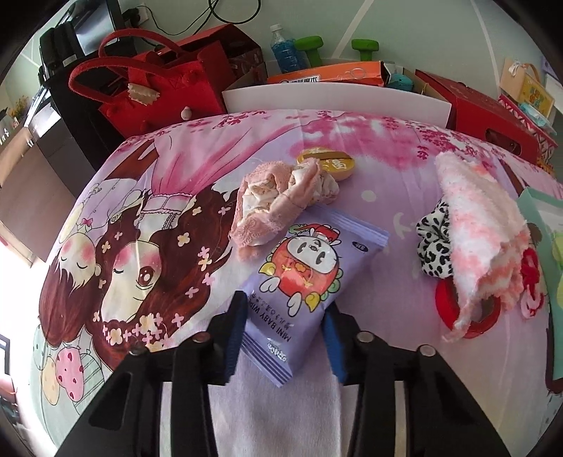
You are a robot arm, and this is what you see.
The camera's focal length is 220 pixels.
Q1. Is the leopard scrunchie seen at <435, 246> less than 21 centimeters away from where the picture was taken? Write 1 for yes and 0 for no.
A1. 1

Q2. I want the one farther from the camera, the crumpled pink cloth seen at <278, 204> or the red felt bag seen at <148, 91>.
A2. The red felt bag is deeper.

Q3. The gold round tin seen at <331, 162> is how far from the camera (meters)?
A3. It's roughly 0.174 meters from the lens.

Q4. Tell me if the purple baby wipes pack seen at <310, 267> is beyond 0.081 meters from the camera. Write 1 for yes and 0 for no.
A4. 1

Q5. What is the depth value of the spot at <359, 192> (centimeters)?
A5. I'd estimate 17.8 centimeters.

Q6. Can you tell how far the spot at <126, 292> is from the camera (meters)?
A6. 0.150 meters.

